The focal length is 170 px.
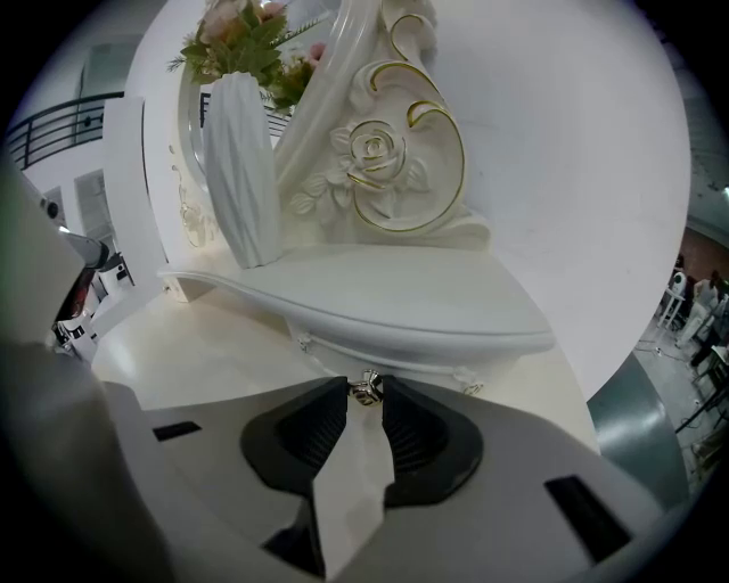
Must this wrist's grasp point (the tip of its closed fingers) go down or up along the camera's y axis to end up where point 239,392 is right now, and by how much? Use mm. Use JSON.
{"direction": "down", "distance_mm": 51}

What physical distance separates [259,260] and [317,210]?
0.318ft

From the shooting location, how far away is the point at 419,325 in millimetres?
75

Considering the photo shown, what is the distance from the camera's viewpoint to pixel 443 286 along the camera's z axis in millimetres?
104

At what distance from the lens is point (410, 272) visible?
0.133 meters

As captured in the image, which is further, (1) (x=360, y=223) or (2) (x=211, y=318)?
(2) (x=211, y=318)

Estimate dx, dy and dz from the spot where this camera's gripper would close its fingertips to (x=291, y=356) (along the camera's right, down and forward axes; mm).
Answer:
(-77, 20, 75)

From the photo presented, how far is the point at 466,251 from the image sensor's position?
16.6 cm

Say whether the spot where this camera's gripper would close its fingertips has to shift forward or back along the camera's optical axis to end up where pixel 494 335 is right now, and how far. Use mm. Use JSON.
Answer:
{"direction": "back", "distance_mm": 41}

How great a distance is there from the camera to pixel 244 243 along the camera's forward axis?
0.148 m

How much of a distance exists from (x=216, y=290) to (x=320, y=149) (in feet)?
1.285

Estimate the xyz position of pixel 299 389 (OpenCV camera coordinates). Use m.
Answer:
(-0.035, 0.052, 0.082)

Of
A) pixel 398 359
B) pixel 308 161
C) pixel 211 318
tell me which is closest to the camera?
pixel 398 359

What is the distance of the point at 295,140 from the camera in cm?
15.0

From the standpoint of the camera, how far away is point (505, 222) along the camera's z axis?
16.0 centimetres

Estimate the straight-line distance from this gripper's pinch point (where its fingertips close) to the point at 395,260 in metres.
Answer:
0.101

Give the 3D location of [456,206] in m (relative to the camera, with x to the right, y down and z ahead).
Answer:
(0.087, -0.083, 0.143)

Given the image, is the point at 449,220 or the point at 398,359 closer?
the point at 398,359

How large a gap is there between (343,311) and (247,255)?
0.449ft

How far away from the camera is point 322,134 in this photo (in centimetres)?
14.6

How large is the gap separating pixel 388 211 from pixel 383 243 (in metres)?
0.037

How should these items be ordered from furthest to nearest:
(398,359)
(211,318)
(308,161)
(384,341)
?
(211,318), (308,161), (398,359), (384,341)

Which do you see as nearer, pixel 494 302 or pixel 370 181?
pixel 494 302

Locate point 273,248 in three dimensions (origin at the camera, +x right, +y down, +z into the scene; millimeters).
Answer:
(-98, -48, 170)

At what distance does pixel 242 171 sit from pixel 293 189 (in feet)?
0.281

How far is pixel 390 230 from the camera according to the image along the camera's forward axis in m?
0.181

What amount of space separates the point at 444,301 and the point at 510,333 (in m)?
0.037
